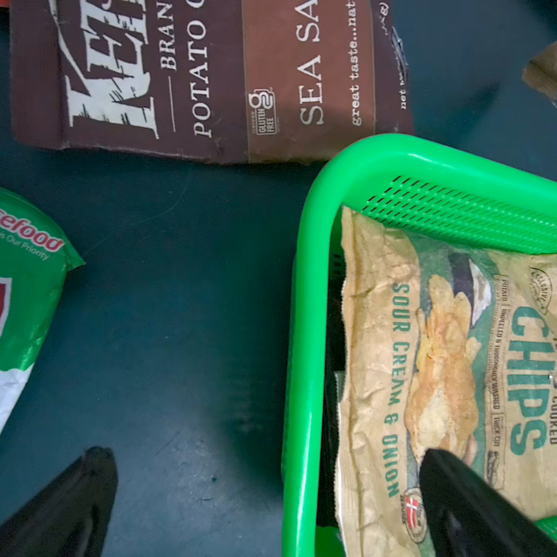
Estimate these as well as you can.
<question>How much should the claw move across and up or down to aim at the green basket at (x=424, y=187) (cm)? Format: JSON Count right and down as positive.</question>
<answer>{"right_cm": 10.1, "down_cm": -4.5}</answer>
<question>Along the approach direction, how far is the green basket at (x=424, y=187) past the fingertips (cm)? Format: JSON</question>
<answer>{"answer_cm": 15.2}</answer>
